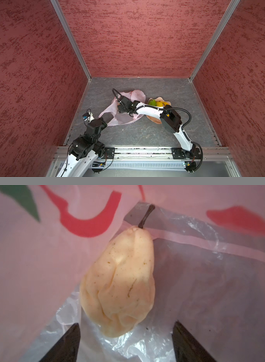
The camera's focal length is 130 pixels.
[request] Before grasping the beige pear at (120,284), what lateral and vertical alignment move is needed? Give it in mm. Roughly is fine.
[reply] Move the gripper 2 mm to the left and 24 mm up.
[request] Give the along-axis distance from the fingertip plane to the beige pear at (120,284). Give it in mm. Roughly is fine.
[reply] Close to 20 mm.
